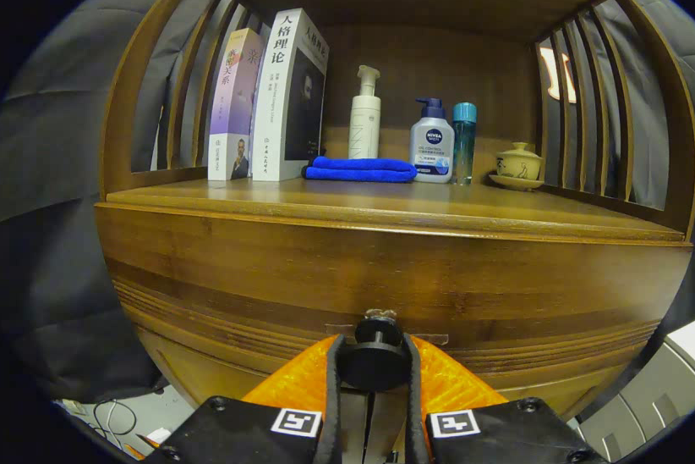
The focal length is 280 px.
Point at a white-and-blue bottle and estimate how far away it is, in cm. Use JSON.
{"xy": [432, 132], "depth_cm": 35.3}
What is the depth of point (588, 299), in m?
0.145
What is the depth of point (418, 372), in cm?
10.2
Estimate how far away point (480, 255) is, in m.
0.143
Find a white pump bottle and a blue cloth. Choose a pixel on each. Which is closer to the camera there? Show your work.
White pump bottle: pixel (364, 119), depth ≈ 36.3 cm
Blue cloth: pixel (372, 170), depth ≈ 32.5 cm
Depths: 32.5 < 36.3
Closer: blue cloth
